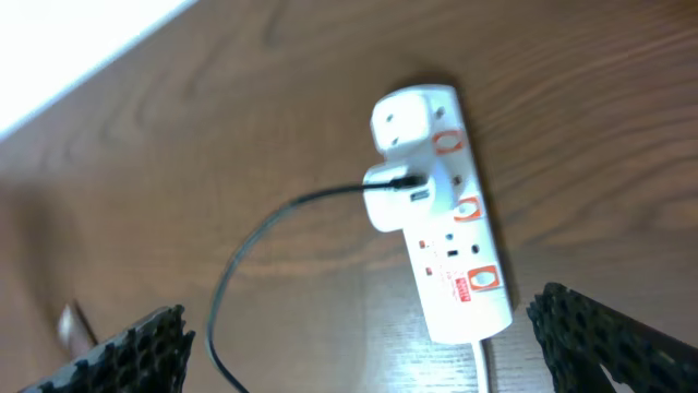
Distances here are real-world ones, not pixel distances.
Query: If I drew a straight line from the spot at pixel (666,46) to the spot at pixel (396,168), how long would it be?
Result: 196 mm
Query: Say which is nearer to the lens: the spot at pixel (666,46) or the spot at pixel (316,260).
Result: the spot at pixel (666,46)
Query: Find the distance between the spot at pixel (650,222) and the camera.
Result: 243 mm
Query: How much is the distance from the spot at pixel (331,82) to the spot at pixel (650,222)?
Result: 281 mm
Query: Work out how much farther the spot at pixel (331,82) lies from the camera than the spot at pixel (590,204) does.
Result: 90 mm
